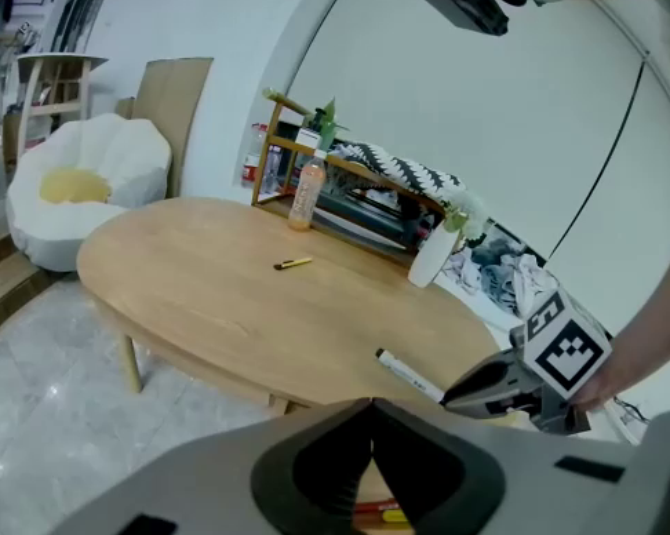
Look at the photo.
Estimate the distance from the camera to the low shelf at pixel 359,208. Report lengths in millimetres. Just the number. 1251
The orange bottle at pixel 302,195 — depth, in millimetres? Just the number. 561
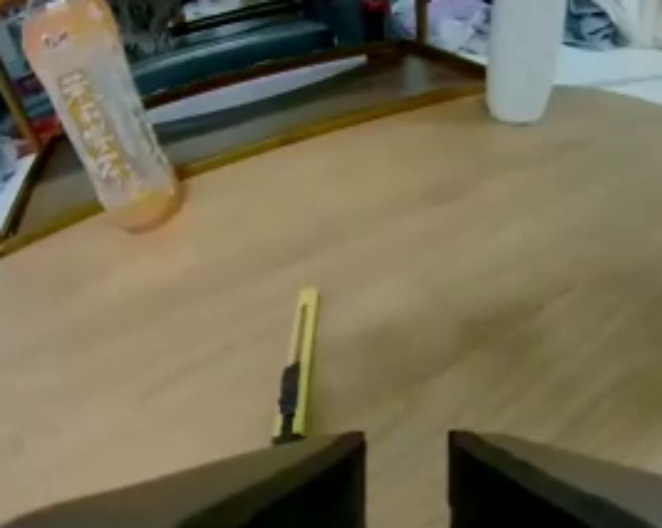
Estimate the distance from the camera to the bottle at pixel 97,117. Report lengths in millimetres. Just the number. 240
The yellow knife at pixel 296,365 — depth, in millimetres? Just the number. 192
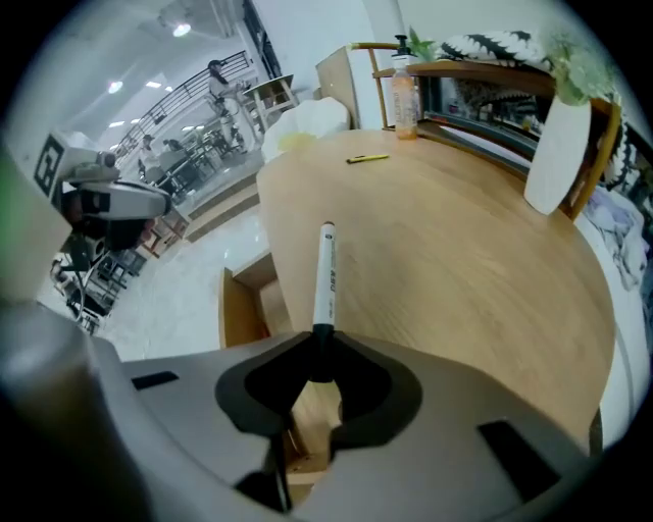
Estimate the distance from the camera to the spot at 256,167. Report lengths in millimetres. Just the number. 1525
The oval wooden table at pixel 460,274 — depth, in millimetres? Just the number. 122
